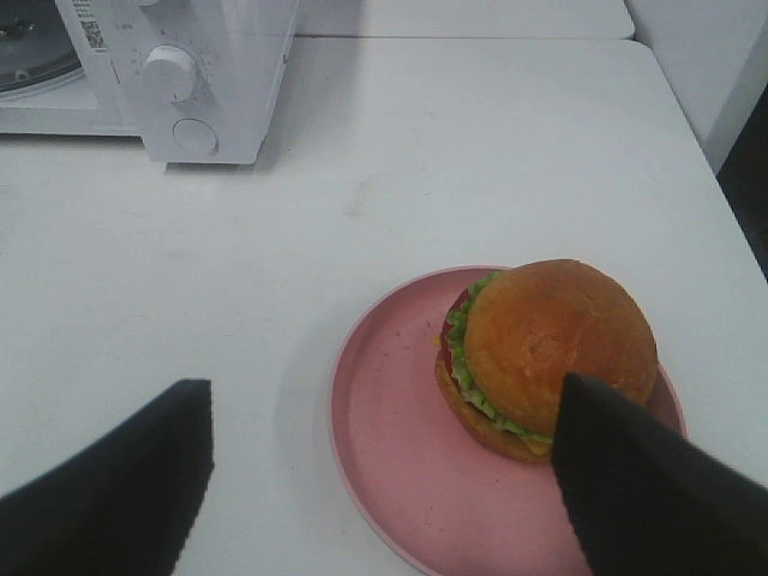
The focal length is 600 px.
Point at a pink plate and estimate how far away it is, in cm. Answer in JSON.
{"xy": [462, 510], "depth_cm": 34.5}
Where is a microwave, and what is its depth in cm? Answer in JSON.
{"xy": [183, 75], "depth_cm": 43.5}
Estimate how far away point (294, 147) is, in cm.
56.1
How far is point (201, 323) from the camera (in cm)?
43.3
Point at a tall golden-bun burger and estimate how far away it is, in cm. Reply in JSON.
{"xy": [534, 323], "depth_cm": 30.6}
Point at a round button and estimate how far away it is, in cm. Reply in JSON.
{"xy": [196, 137], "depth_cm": 49.7}
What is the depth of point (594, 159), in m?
0.549
